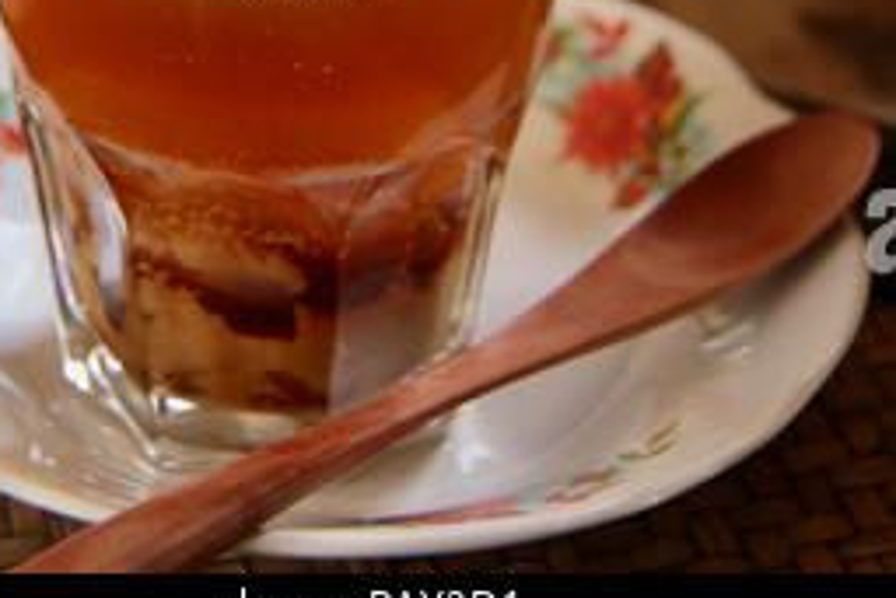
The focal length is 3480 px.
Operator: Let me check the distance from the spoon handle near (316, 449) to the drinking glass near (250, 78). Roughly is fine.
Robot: 2 in
